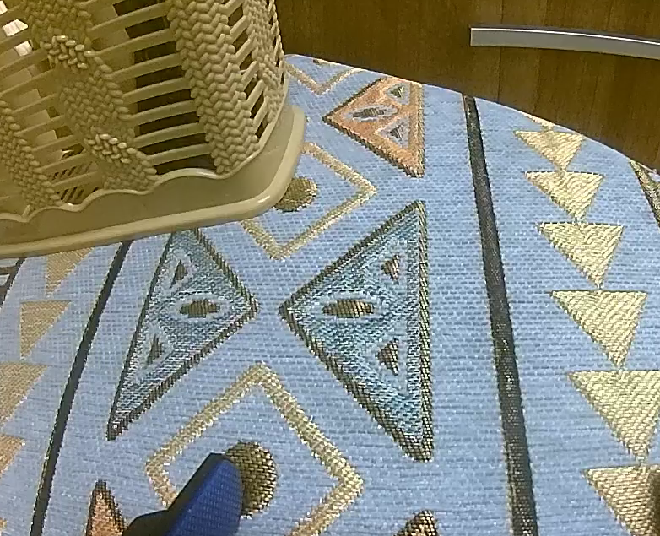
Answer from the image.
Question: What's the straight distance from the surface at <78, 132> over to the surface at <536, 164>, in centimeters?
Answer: 19.3 centimeters

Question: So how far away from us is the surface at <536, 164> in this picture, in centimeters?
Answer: 21.6 centimeters

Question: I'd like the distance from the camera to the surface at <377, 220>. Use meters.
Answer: 0.208 meters

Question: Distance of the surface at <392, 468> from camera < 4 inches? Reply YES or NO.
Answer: NO

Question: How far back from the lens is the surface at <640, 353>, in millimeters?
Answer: 148 millimeters

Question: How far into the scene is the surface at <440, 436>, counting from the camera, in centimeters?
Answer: 14.4 centimeters

